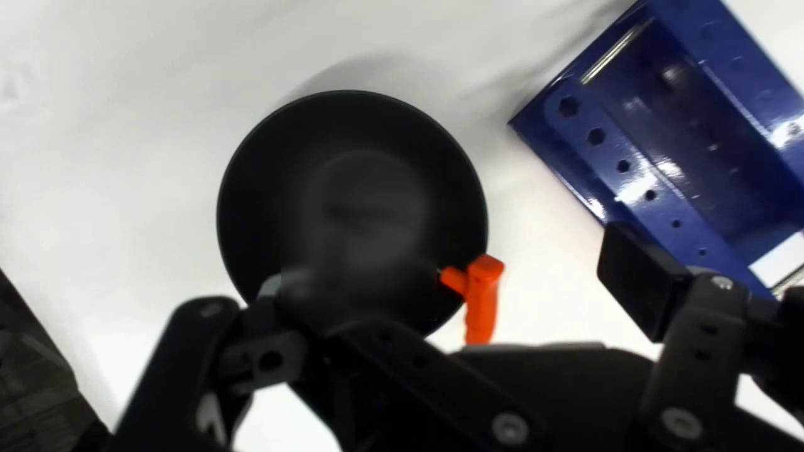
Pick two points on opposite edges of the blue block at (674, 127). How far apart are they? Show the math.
Actual span ≈ 19.3 cm
Edge pixels: (594, 41), (782, 243)
Span in the image = sqrt((782 - 594)^2 + (243 - 41)^2) = 276 px
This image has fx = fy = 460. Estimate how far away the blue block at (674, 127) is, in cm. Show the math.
Distance = focal length * actual span / span in the image = 460 * 19.3 / 276 = 32.2 cm
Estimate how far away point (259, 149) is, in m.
0.336
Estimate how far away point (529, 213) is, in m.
0.381
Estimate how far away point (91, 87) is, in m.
0.390
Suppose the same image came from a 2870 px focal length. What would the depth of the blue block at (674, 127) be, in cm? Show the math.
Distance = focal length * actual span / span in the image = 2870 * 19.3 / 276 = 200.7 cm
